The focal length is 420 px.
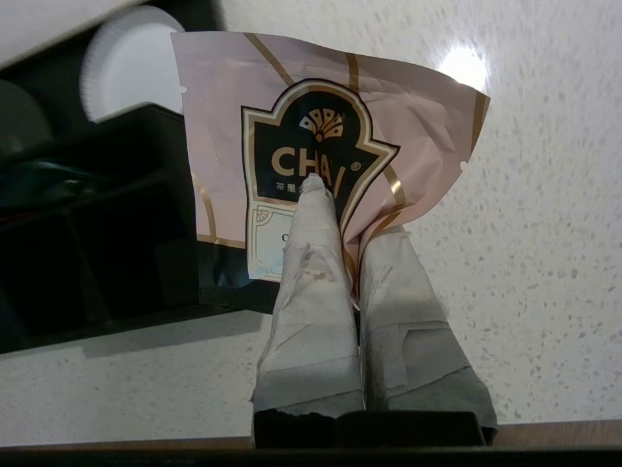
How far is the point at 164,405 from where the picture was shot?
12.49 inches

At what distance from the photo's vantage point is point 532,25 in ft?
0.76

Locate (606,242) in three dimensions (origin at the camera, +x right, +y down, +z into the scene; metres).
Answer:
(0.159, 0.005, 0.225)

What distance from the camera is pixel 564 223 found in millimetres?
231

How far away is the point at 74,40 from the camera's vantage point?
320mm

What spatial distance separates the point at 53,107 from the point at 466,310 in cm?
33.9

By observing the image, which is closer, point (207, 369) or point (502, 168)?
point (502, 168)

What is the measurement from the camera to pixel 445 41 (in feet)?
0.81

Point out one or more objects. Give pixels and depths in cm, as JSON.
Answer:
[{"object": "pinkish tea sachet", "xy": [335, 117], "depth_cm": 11.0}]

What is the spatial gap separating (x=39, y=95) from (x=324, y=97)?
0.32 meters

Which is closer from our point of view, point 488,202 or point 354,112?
point 354,112

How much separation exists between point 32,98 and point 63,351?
20.6cm

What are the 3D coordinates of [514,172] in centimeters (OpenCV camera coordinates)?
(11.5, -3.5, 23.8)

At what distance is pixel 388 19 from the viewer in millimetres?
256

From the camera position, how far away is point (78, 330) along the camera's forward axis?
0.32 m

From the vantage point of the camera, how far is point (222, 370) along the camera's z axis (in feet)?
0.99

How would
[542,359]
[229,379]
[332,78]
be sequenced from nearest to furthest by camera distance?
[332,78], [542,359], [229,379]

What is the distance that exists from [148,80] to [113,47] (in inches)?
1.48
